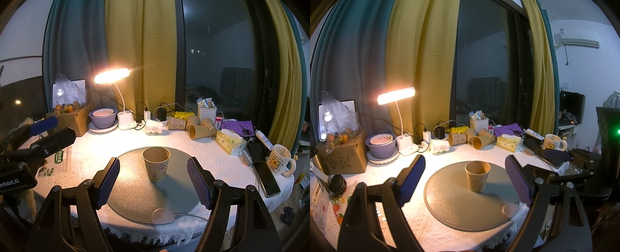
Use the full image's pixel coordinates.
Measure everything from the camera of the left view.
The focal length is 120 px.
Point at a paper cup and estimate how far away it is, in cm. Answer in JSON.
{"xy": [156, 163], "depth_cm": 27.7}
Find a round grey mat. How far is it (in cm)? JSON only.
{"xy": [135, 192], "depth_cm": 28.3}
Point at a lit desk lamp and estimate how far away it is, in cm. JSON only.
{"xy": [112, 75], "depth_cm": 45.5}
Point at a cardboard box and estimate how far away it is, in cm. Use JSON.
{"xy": [75, 120], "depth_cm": 49.7}
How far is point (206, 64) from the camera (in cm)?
65.0
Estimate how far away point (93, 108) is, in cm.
68.0
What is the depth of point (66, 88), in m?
0.524
